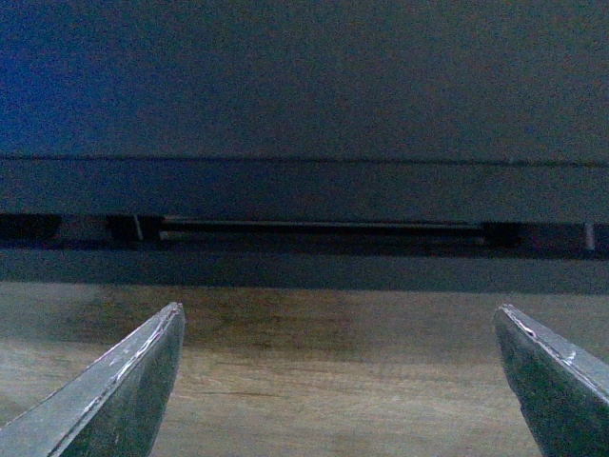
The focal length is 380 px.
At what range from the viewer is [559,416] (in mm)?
78

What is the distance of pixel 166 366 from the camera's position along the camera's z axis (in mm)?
90

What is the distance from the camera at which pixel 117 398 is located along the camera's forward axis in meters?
0.071

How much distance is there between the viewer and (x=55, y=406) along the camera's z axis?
0.065m

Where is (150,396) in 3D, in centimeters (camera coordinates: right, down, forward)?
(-3.4, 3.6, 8.3)

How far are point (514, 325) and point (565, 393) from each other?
19 mm

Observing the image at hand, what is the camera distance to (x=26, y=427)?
61mm

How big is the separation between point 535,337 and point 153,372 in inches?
3.37

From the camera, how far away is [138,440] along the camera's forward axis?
80 millimetres

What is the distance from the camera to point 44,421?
0.062 metres

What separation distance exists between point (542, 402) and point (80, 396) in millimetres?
94

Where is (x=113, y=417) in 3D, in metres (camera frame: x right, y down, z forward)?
(-0.036, 0.034, 0.070)

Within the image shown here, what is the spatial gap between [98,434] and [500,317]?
9.5 cm

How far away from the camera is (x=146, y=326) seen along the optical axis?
8.8cm

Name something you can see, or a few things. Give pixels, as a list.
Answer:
- wooden floor (333, 390)
